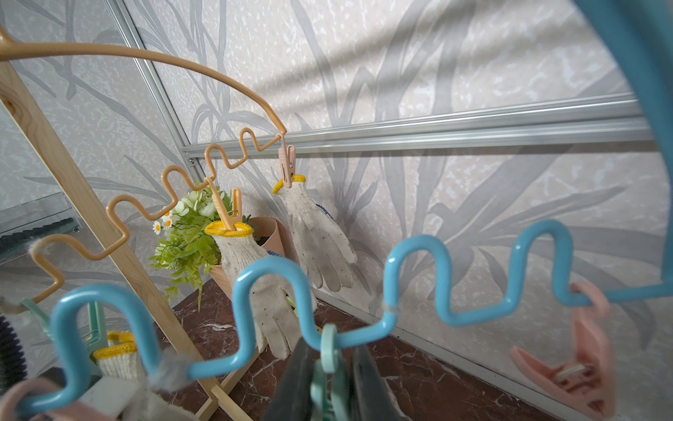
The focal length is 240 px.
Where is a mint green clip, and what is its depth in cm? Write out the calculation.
Position in the image: (326, 405)
Opposite edges: (313, 373), (347, 372)
Apparent span = √((347 − 313)² + (373 − 372)²) = 34 px
Actual span ≈ 1.1 cm
Distance = focal length × actual span ÷ apparent span = 240 × 1.1 ÷ 34 = 7.8 cm
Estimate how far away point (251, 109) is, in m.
0.499
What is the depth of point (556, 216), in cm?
26.4
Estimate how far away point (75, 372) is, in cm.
8.0
